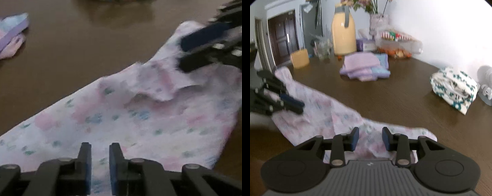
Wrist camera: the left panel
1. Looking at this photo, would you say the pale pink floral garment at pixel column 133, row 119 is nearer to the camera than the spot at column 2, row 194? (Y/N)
N
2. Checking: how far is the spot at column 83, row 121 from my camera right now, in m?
roughly 0.199 m
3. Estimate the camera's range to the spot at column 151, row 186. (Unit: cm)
roughly 8.4 cm
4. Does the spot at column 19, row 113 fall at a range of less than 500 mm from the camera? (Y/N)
Y
